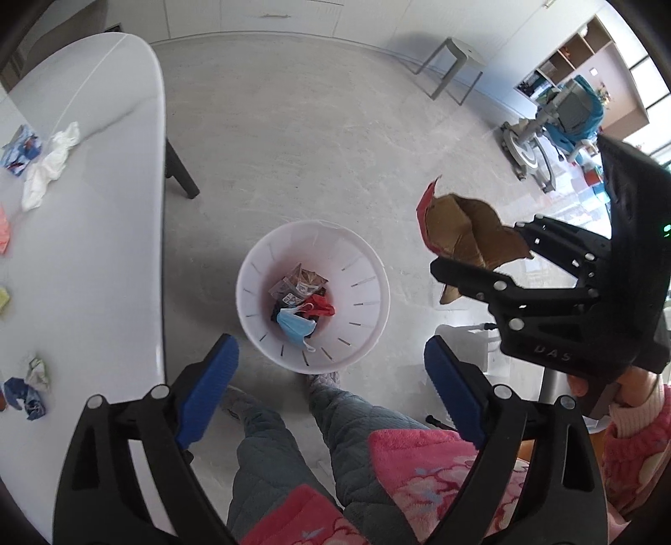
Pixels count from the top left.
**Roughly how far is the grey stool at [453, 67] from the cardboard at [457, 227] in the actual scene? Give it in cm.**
169.2 cm.

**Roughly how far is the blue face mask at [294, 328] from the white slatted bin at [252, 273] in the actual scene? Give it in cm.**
14.7 cm.

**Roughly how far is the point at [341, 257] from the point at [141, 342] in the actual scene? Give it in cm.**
40.9 cm.

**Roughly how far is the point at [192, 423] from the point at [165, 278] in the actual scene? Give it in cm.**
93.9 cm.

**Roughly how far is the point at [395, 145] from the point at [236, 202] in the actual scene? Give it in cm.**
82.3 cm.

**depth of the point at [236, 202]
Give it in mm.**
933 mm.

